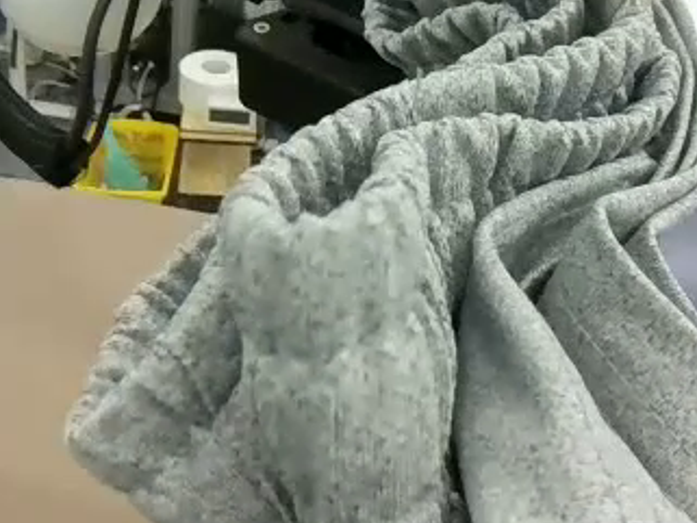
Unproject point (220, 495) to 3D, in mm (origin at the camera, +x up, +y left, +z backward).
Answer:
(-32, 18, -103)

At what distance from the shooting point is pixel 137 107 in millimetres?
2410

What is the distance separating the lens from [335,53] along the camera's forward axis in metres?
0.25

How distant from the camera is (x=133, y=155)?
2189 mm

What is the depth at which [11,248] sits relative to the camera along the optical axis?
81.1 cm

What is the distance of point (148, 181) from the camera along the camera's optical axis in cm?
212.8

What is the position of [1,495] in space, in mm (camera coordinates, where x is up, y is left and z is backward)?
(-192, 290, -588)

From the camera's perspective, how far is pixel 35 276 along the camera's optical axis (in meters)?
0.79

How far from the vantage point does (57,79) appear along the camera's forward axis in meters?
2.61

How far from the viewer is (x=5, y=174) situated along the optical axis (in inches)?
89.70

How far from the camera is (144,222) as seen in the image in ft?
2.87
